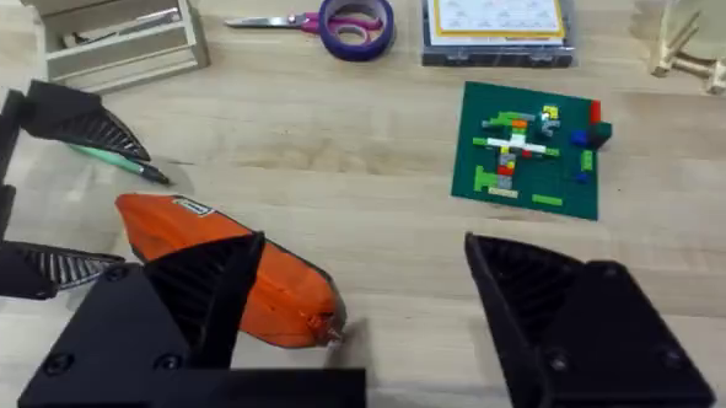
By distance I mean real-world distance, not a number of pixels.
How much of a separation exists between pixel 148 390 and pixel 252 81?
0.518 meters

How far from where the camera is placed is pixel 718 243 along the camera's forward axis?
0.485m

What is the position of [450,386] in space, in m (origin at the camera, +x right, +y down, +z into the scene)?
(0.083, 0.174, 0.430)

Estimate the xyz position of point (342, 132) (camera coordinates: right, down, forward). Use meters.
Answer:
(-0.025, -0.087, 0.542)

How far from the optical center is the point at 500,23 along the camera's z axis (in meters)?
0.561

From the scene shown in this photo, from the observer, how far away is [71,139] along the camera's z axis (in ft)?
1.232

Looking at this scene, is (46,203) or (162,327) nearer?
(162,327)

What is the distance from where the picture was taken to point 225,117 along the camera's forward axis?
55.0 centimetres

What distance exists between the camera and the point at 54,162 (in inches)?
20.69

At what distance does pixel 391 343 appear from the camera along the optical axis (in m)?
0.446

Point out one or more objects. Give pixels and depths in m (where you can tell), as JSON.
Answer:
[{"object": "bag", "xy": [178, 227], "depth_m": 0.393}, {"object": "pen", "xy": [117, 160]}]

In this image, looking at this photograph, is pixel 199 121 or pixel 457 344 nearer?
pixel 457 344

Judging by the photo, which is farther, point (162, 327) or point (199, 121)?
point (199, 121)

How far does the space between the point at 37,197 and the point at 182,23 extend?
265mm

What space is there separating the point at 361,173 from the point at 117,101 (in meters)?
0.323

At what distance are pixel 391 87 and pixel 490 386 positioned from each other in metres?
0.360

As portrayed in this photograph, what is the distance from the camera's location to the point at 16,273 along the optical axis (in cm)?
34.9

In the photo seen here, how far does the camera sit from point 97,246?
0.485 metres
